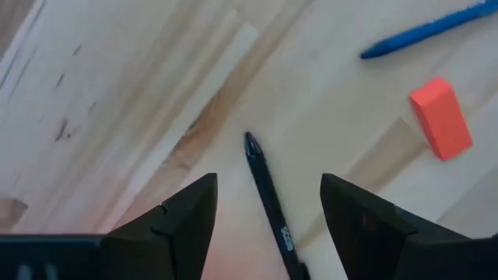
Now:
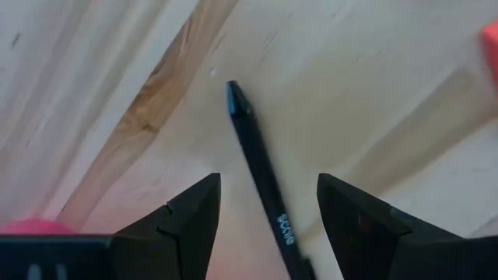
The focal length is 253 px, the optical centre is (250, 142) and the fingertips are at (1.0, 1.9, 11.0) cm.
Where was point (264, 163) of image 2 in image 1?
[270, 190]
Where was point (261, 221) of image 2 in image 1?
[267, 233]
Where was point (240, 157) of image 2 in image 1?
[253, 187]
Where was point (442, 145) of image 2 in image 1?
[393, 170]
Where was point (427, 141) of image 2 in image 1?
[383, 168]
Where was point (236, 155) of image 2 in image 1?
[250, 186]
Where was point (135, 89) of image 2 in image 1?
[176, 139]
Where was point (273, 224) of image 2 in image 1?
[276, 234]
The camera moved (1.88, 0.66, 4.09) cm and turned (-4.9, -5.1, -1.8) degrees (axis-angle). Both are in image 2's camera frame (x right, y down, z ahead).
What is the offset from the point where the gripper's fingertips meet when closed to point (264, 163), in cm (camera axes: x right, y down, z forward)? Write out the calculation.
Match in image 1: (270, 190)
Lens distortion: small
With the camera's turn undone = (270, 190) rotated by (4.9, 5.1, 1.8) degrees = (291, 169)
Parallax in x = 291 - 264 = 27 px
Pixels from centre = 291 - 250 = 41 px
Depth = (focal length * move right - pixels from centre * move ahead) / parallax = (253 * 1.88 - 41 * 4.09) / 27 = (475.64 - 167.69) / 27 = 307.95 / 27 = 11.4 cm
Right of the camera = (x - centre x) * depth / focal length = (264 - 250) * 11.4 / 253 = 0.6 cm
Down from the camera = (y - centre y) * depth / focal length = (163 - 142) * 11.4 / 253 = 0.9 cm
Offset = (right, down, depth) - fingertips = (0.6, 0.9, 11.4) - (1.0, 1.9, 11.0) = (-0.4, -1.0, 0.4) cm
Between the fingers? maybe
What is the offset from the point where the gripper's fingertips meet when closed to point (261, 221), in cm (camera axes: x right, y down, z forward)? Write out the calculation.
Match in image 1: (267, 233)
Lens distortion: small
With the camera's turn undone = (267, 233) rotated by (4.9, 5.1, 1.8) degrees = (287, 211)
Parallax in x = 287 - 261 = 26 px
Pixels from centre = 287 - 250 = 37 px
Depth = (focal length * move right - pixels from centre * move ahead) / parallax = (253 * 1.88 - 37 * 4.09) / 26 = (475.64 - 151.33) / 26 = 324.31 / 26 = 12.5 cm
Right of the camera = (x - centre x) * depth / focal length = (261 - 250) * 12.5 / 253 = 0.5 cm
Down from the camera = (y - centre y) * depth / focal length = (221 - 142) * 12.5 / 253 = 3.9 cm
Offset = (right, down, depth) - fingertips = (0.5, 3.9, 12.5) - (1.0, 1.9, 11.0) = (-0.5, 2.0, 1.5) cm
Between the fingers? no
